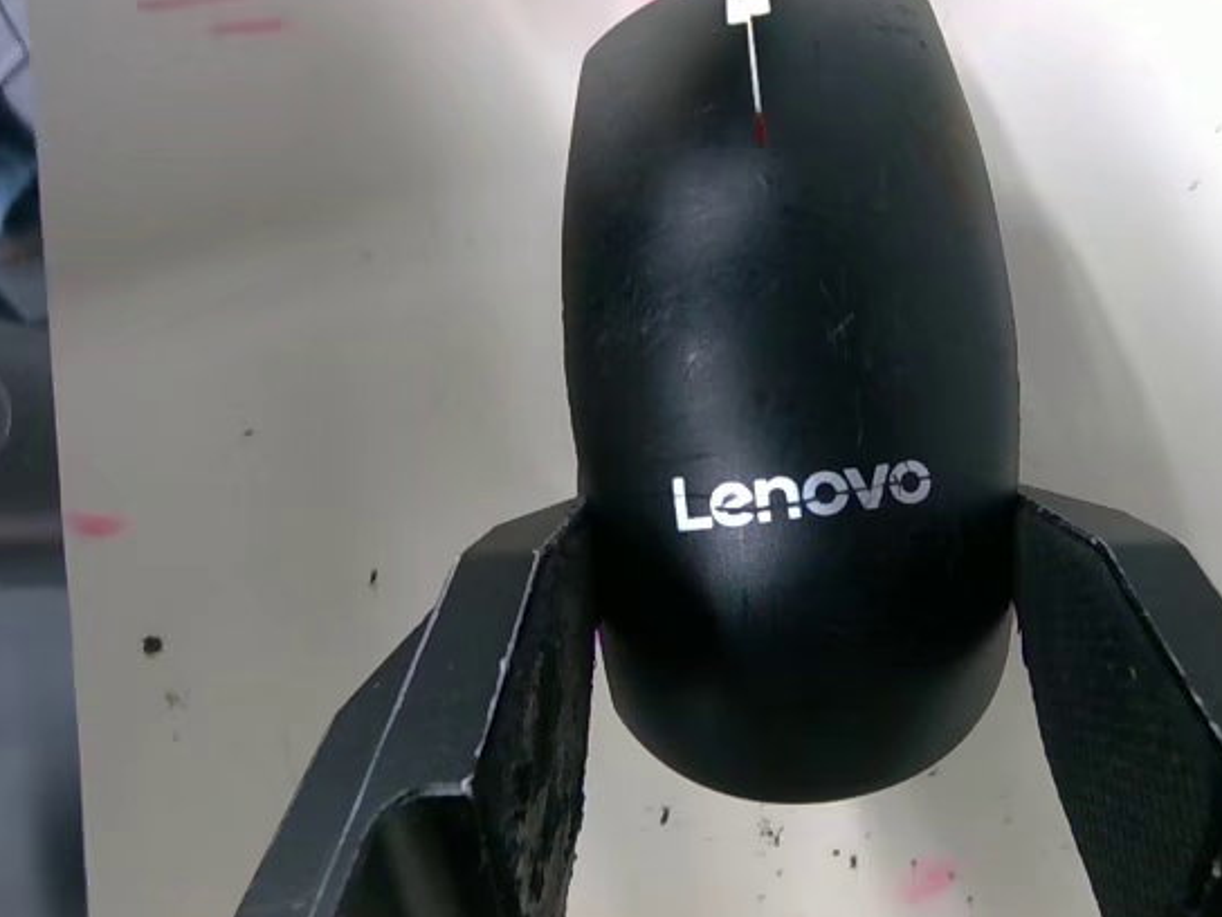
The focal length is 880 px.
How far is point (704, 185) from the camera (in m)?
0.095
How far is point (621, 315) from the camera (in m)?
0.096
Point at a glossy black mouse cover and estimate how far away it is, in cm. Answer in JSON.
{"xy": [789, 331], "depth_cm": 9.0}
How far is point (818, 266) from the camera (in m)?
0.091
